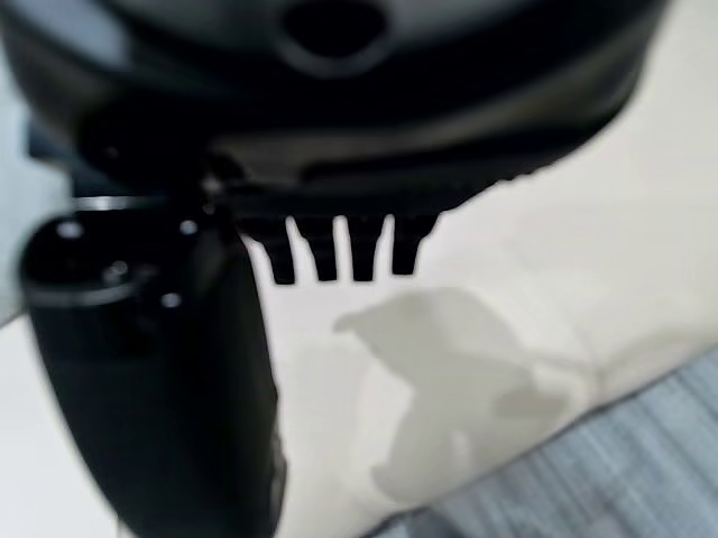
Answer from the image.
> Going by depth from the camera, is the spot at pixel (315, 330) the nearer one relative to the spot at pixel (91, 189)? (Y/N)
N
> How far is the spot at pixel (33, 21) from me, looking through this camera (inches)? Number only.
1.6
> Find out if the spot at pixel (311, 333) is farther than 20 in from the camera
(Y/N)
N
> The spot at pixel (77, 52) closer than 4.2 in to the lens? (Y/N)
Y
